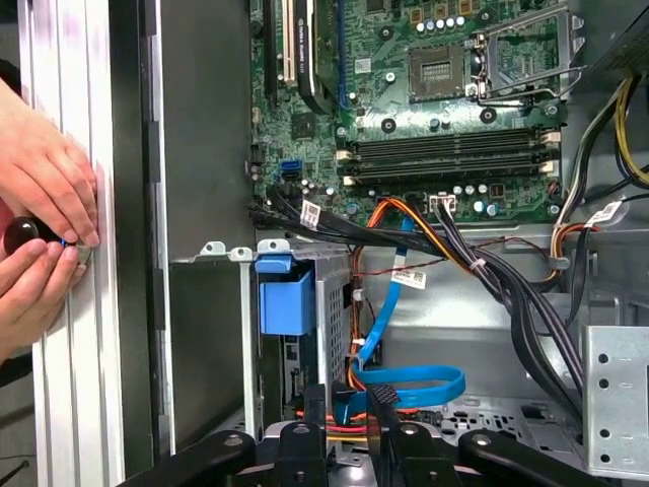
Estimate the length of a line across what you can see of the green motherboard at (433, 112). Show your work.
Actual size: about 24.8 cm
Opposite edges: (253, 112), (565, 112)
Size in pixels = 565 - 253 = 312 px
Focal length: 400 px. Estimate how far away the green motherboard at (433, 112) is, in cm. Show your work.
Depth = focal length * actual size / size in pixels = 400 * 24.8 / 312 = 31.8 cm
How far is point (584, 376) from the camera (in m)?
0.163
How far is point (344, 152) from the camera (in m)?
0.316
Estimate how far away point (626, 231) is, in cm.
18.8
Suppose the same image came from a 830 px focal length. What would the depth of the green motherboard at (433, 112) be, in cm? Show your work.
Depth = focal length * actual size / size in pixels = 830 * 24.8 / 312 = 66.0 cm
